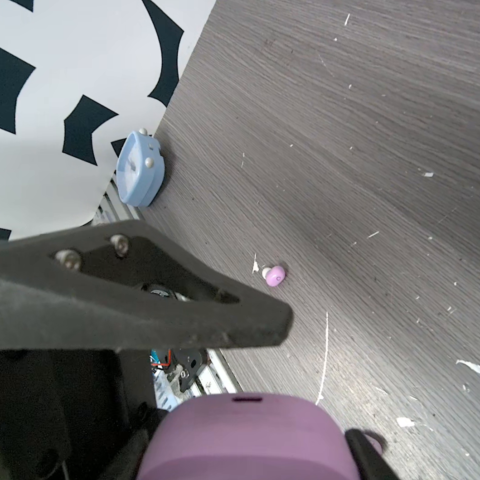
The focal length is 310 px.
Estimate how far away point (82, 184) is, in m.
0.567
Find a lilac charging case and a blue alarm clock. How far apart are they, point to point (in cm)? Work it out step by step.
Lilac charging case: at (249, 472), depth ≈ 6.9 cm
Blue alarm clock: at (140, 177), depth ≈ 44.6 cm
Offset in the image plane ≈ 23.2 cm
Depth offset = 44.6 - 6.9 = 37.7 cm
Total distance = √(offset in the image plane² + depth offset²) = √(23.2² + 37.7²) = 44.3 cm
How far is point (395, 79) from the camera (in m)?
0.262
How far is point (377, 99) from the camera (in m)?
0.271
